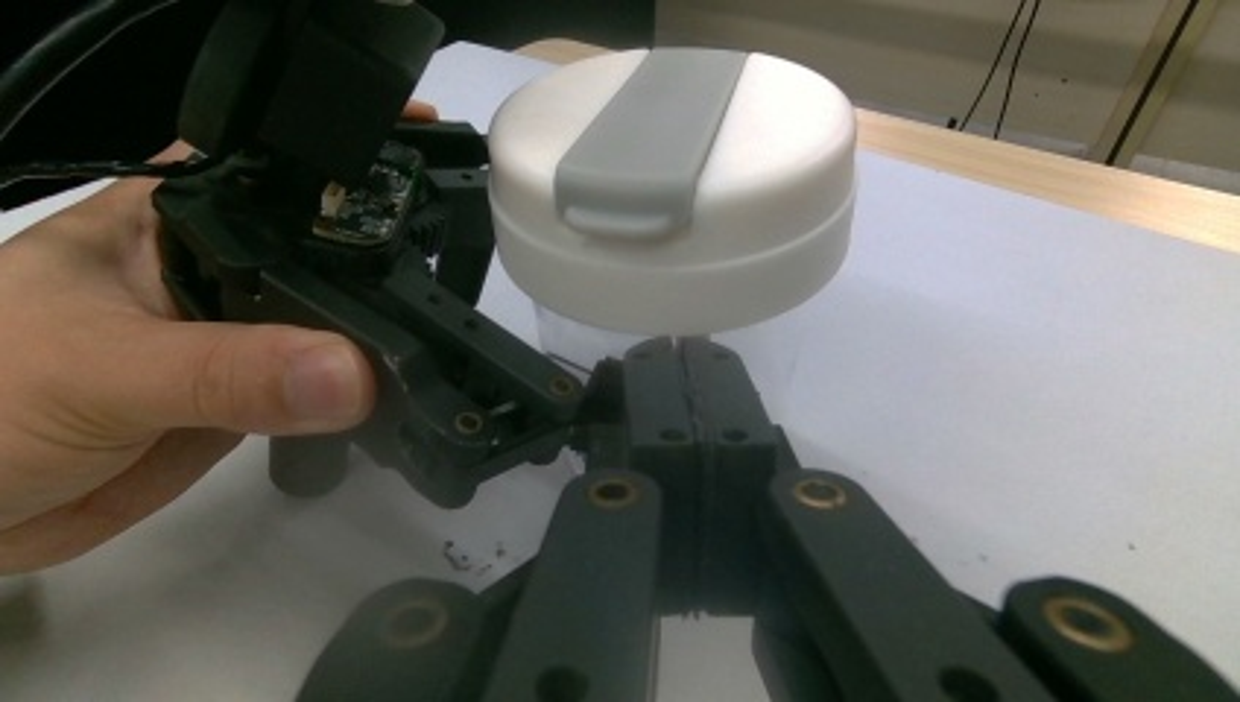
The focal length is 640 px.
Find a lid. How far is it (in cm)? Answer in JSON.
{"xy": [674, 188], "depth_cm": 10.8}
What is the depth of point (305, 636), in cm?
17.3
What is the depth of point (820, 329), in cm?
25.1
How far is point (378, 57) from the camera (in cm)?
11.1
